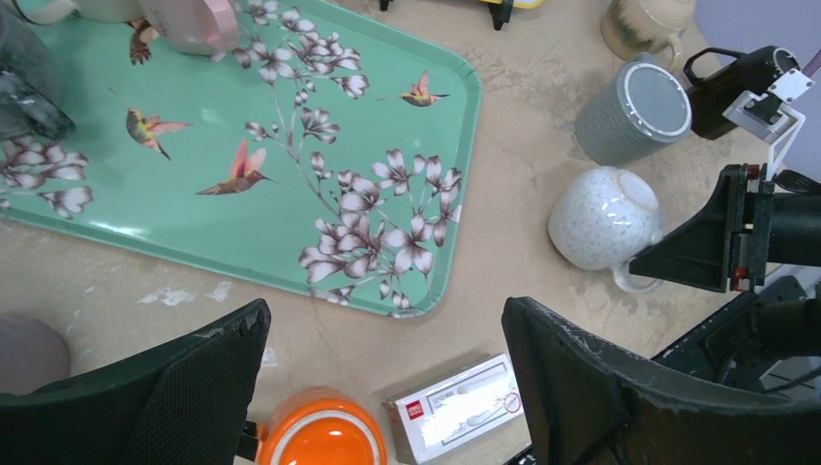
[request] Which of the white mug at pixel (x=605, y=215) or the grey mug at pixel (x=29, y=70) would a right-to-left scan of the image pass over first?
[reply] The white mug
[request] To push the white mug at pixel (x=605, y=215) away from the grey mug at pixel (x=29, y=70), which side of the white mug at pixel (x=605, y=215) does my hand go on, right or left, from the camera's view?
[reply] Left
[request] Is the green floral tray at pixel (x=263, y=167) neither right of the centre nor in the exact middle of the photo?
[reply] Yes
